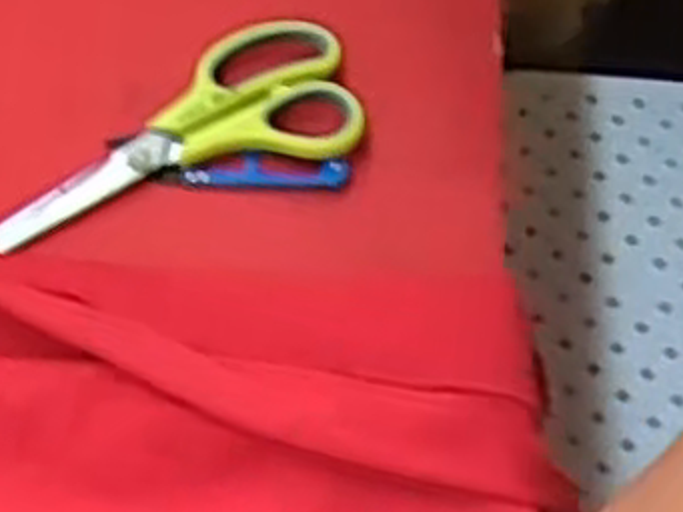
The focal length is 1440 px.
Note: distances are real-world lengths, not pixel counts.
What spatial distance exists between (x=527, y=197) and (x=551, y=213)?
1.7 cm

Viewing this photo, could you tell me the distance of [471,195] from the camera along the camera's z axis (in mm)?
647

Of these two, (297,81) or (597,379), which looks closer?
(297,81)

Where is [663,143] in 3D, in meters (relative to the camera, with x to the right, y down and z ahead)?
(0.201, -0.072, 0.932)

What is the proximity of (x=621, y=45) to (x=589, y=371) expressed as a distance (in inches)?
47.74

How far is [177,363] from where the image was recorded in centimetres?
51.8

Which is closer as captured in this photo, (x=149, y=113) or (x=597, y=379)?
(x=149, y=113)

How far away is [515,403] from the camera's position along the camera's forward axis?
1.895 ft

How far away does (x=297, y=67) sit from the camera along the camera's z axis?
2.080 ft

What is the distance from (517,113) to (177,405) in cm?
48.1

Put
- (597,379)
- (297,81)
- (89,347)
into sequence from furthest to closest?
(597,379) → (297,81) → (89,347)

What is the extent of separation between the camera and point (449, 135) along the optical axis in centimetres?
65.7

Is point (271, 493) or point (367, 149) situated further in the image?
point (367, 149)

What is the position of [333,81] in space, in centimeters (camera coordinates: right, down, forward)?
(-0.3, -7.7, 63.5)

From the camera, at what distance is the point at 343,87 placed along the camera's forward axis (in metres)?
0.64

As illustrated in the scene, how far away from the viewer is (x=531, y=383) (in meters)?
0.59

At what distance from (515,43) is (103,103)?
435 millimetres

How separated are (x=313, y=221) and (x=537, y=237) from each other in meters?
0.30

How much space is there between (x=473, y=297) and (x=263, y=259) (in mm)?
90

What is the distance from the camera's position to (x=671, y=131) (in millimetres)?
938

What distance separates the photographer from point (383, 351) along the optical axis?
0.57 meters

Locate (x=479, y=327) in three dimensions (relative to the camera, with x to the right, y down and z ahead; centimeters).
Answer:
(5.5, 2.8, 59.9)

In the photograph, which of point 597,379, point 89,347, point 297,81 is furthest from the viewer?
point 597,379
